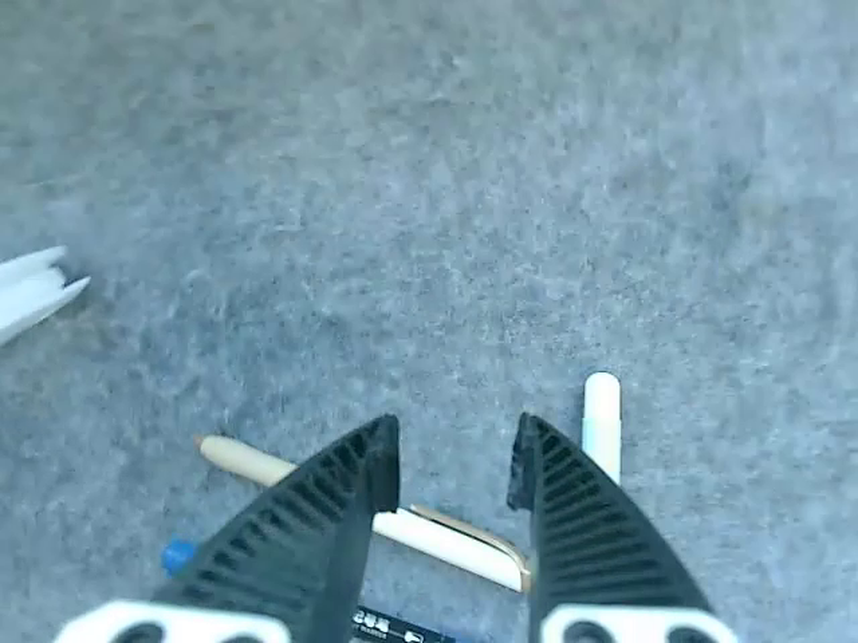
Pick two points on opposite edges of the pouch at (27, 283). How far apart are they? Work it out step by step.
Real span ~ 2.5 cm
Edges: (12, 259), (48, 317)
Apparent span = sqrt((48 - 12)**2 + (317 - 259)**2) = 68 px
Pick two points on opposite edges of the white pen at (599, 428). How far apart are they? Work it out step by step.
Real span ~ 1.3 cm
Edges: (581, 428), (621, 428)
Apparent span = 621 - 581 = 40 px
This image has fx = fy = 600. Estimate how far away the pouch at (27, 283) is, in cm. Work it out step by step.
Depth = focal length * real span / apparent span = 600 * 2.5 / 68 = 22.1 cm
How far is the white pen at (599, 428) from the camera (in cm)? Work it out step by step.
Depth = focal length * real span / apparent span = 600 * 1.3 / 40 = 19.5 cm
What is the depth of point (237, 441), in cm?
23.1
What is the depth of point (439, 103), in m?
0.220
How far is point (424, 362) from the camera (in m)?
0.217
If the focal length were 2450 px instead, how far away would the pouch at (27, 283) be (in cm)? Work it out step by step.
Depth = focal length * real span / apparent span = 2450 * 2.5 / 68 = 90.1 cm
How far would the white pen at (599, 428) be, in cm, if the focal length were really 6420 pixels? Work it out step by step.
Depth = focal length * real span / apparent span = 6420 * 1.3 / 40 = 208.7 cm
